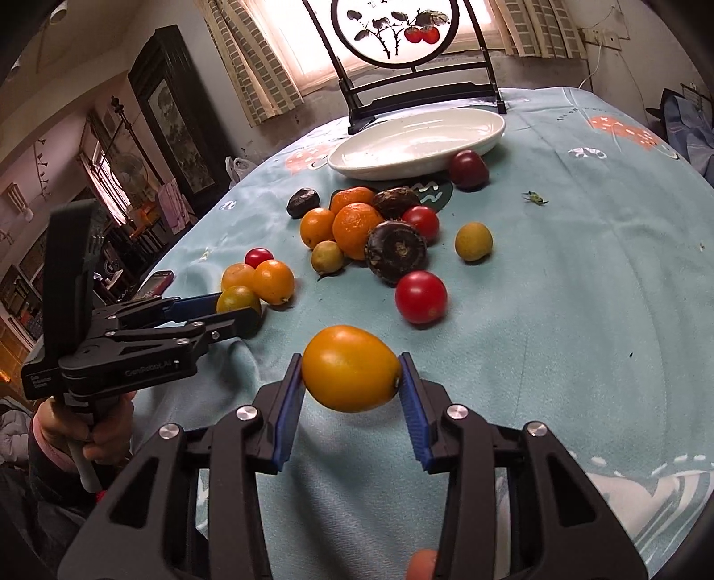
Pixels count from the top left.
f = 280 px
The spot at 336,100 has a depth from the camera of 112 centimetres.
In the depth comparison of the yellow-orange fruit @ 350,368 and the spot at 185,293, the closer one is the yellow-orange fruit @ 350,368.
Between the spot at 294,79 and the yellow-orange fruit @ 350,368, the distance is 153 centimetres.
Seen from the camera, the spot at 294,79 lies at a depth of 109 centimetres.
The depth of the spot at 480,82 exceeds that of the spot at 336,207 by 56 centimetres.
The range from the camera to the spot at 190,83 is 110 centimetres.
The spot at 195,87 has a depth from the camera of 114 centimetres.
